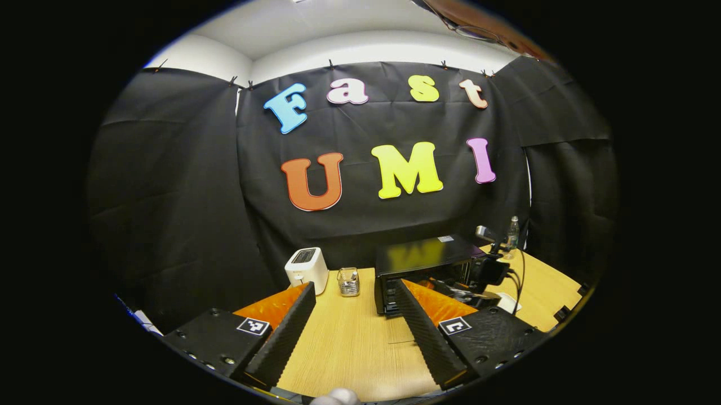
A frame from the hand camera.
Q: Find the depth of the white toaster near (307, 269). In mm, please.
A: The white toaster near (307, 269) sits about 547mm away.
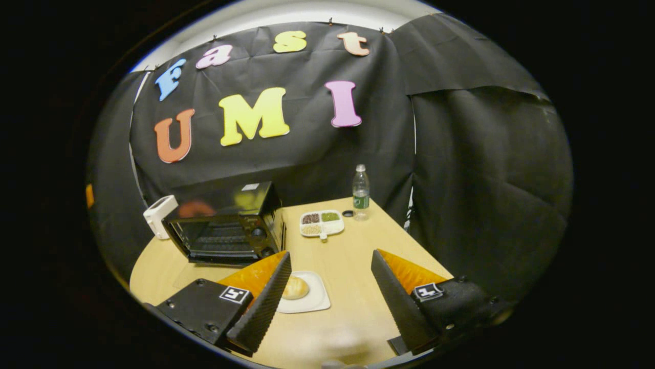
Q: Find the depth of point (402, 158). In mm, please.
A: Point (402, 158) sits about 911mm away.
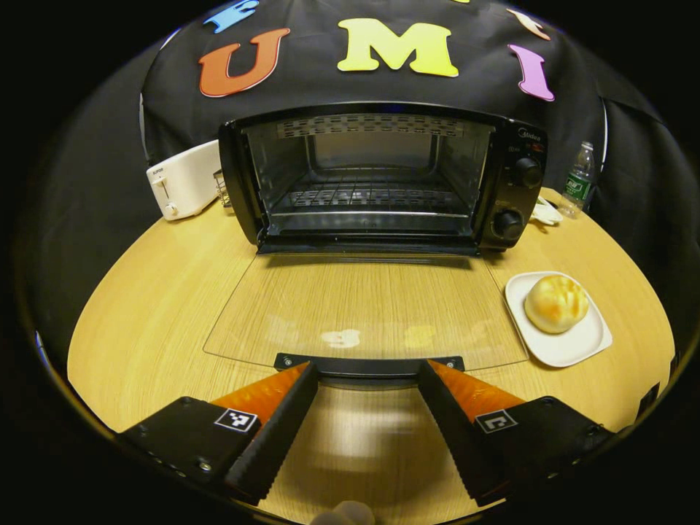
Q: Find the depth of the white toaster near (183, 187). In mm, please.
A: The white toaster near (183, 187) sits about 343mm away.
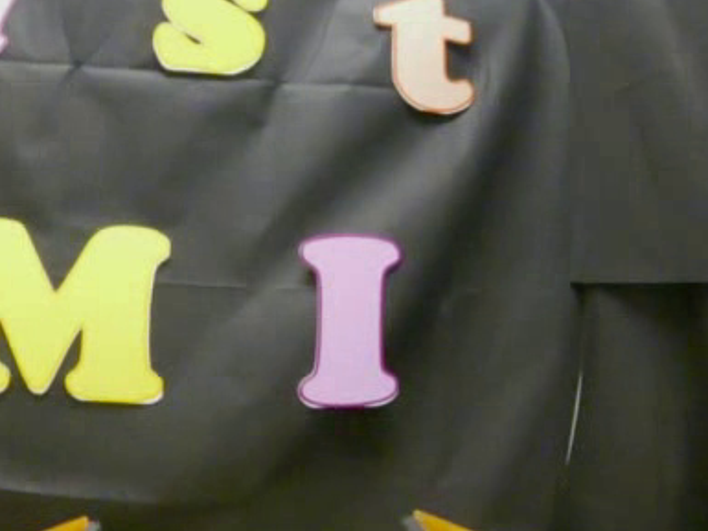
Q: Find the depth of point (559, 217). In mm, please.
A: Point (559, 217) sits about 1063mm away.
